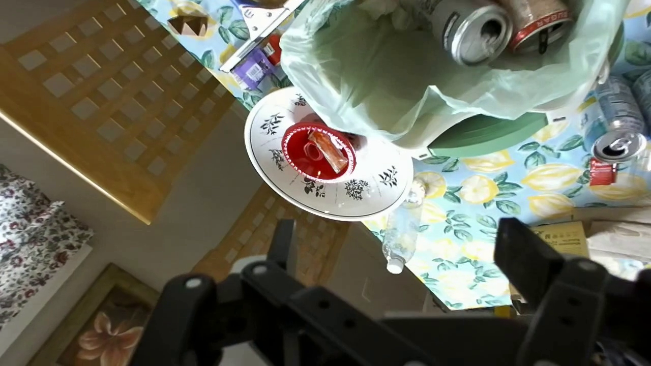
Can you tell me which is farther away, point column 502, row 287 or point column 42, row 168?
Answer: point column 42, row 168
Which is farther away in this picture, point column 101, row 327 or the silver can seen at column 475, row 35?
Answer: point column 101, row 327
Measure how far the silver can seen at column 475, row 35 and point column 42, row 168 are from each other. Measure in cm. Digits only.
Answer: 123.4
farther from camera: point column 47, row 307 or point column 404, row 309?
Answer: point column 404, row 309
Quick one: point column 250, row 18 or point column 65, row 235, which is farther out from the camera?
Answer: point column 65, row 235
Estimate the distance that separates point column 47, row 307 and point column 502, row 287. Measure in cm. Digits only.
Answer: 122.4
